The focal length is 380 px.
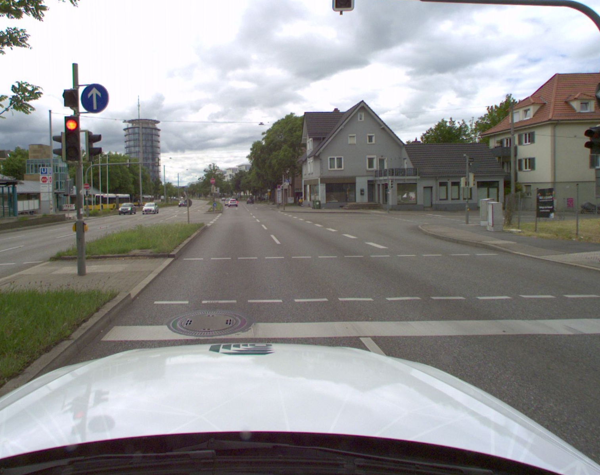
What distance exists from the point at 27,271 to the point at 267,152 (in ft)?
180

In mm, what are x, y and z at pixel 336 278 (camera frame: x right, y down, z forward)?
(608, 748, 7607)

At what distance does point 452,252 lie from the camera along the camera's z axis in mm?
11425

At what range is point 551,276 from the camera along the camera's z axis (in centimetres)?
834

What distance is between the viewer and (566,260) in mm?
10013

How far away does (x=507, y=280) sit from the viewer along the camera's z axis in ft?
25.4

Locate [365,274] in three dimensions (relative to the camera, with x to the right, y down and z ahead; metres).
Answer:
(1.21, 0.70, 8.04)

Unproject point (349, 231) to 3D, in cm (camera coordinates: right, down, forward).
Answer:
(202, -29, 1771)

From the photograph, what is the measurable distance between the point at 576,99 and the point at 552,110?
8.29 feet

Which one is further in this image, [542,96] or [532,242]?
[542,96]

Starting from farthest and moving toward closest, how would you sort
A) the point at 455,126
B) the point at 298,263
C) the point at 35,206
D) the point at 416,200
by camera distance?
the point at 455,126
the point at 416,200
the point at 35,206
the point at 298,263

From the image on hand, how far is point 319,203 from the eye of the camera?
44507mm

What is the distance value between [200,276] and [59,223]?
1112 inches

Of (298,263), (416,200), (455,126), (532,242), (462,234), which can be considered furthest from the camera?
(455,126)

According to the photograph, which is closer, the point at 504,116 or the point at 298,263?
the point at 298,263

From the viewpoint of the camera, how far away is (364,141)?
146 ft

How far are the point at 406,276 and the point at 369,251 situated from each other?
134 inches

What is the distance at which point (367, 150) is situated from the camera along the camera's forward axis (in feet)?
147

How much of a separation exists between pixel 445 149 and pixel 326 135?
12901 mm

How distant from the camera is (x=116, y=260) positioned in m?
9.05

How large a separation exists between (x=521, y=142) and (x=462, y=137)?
753 centimetres

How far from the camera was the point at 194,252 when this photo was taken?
35.8 ft
